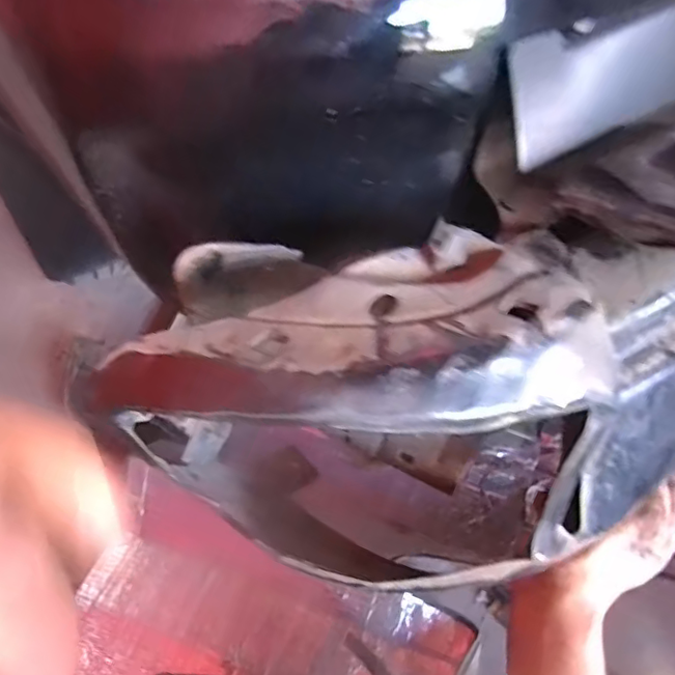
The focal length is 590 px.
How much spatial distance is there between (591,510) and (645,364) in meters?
0.08

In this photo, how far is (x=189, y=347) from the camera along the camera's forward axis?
0.729ft

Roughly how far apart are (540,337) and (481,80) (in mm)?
119

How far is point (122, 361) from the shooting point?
23.0 cm

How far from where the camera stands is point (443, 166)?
0.30m

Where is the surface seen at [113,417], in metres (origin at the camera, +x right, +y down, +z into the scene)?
(-0.095, 0.034, 0.241)

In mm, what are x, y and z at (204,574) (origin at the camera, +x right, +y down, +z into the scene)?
(-200, 356, 825)

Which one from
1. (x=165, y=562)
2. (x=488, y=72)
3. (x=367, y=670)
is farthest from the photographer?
(x=165, y=562)

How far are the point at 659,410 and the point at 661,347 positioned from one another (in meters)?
0.03

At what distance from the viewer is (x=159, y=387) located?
226mm

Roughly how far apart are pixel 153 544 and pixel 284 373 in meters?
0.77

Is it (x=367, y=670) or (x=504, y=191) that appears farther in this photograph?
(x=367, y=670)

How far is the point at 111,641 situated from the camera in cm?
76.8

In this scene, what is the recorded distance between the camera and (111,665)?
0.75m

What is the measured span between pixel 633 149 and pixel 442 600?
2.136ft

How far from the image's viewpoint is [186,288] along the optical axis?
28.1 cm

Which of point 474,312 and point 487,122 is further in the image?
point 487,122

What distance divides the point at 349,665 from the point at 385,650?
0.05 m

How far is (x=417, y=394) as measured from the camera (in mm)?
200

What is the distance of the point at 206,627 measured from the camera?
2.549ft

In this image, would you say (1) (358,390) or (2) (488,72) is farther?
(2) (488,72)

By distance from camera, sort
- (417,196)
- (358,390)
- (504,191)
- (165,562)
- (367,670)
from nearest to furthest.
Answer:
1. (358,390)
2. (417,196)
3. (504,191)
4. (367,670)
5. (165,562)

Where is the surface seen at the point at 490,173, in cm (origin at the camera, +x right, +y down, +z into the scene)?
(7.9, -8.2, 34.3)
